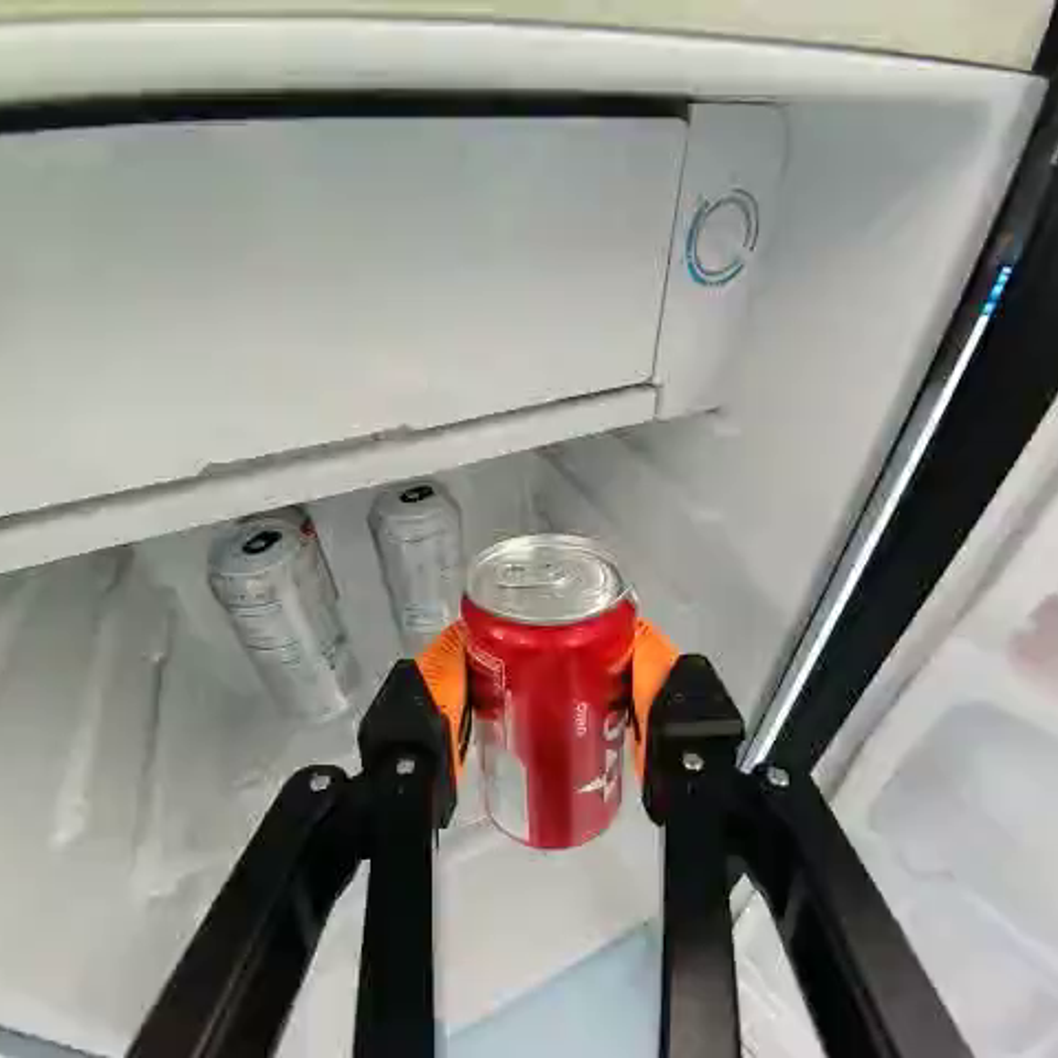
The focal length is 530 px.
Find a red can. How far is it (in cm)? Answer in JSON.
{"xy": [545, 607], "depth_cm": 16.0}
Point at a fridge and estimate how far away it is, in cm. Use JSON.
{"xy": [825, 309], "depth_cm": 22.9}
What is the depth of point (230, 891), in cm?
9.8
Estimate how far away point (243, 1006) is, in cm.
8.5
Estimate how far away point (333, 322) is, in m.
0.185
